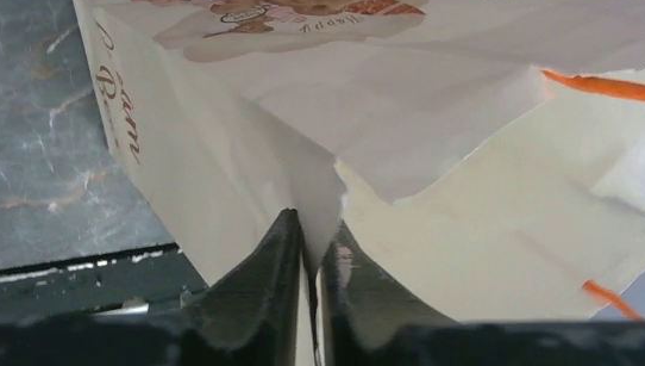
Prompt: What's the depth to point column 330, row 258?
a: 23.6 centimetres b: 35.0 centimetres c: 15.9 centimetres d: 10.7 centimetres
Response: d

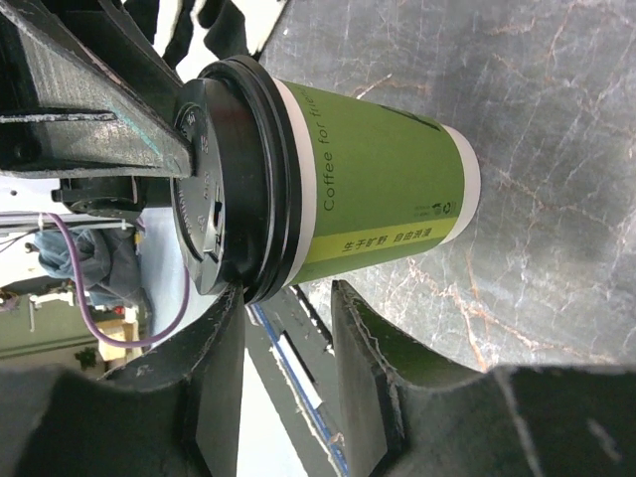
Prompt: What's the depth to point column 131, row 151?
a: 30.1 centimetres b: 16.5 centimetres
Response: b

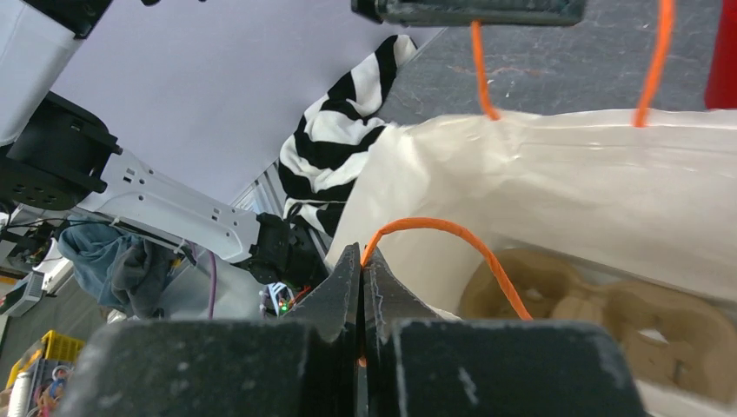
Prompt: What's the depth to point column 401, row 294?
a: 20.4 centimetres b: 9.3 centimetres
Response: b

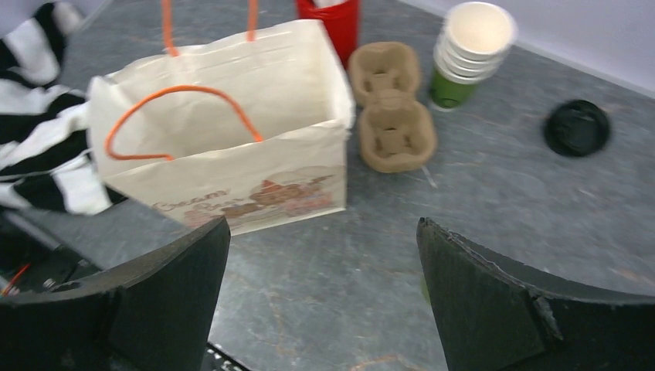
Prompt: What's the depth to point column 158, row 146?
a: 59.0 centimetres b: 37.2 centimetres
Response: b

